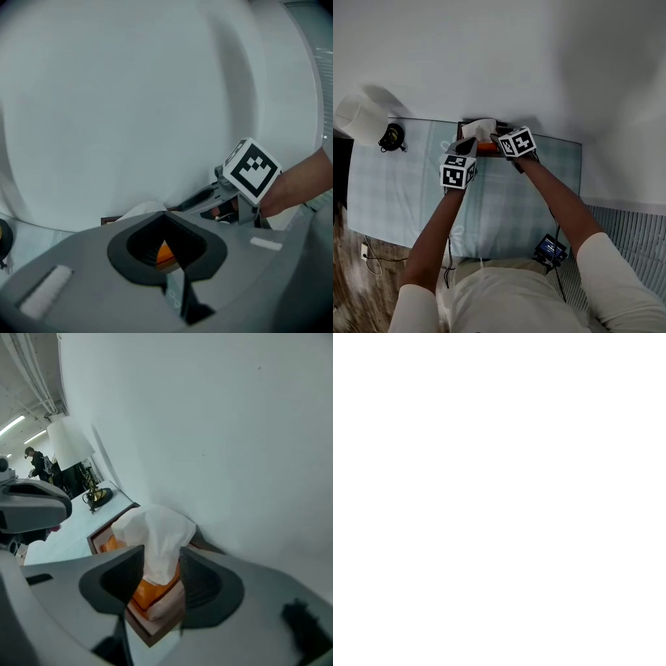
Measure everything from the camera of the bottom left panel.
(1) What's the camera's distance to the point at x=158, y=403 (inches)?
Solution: 3.2 in
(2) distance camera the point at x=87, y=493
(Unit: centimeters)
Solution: 44.9 cm
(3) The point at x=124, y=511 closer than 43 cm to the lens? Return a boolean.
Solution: True
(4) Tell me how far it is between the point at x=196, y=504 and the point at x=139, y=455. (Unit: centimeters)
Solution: 11.6 cm
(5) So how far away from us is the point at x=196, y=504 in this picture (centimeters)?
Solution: 12.6 cm
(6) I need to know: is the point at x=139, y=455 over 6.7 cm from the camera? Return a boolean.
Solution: True
